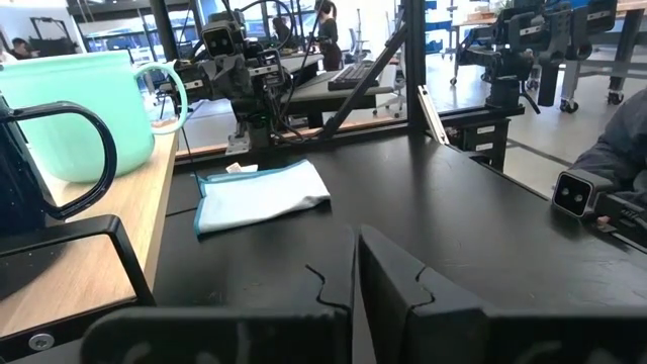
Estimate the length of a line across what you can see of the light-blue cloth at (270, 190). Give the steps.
Real span ≈ 19.4 cm
Endpoints: (198, 206), (321, 180)
Span in the image = √((321 − 198)² + (206 − 180)²) = 126 px
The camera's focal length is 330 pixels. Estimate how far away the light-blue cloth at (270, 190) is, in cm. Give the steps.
Distance = focal length × real span / span in the image = 330 × 19.4 / 126 = 50.8 cm
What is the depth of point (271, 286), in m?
0.340
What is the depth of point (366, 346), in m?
0.264
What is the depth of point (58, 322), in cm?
12.3
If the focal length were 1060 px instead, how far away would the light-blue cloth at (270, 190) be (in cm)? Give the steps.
Distance = focal length × real span / span in the image = 1060 × 19.4 / 126 = 163.2 cm
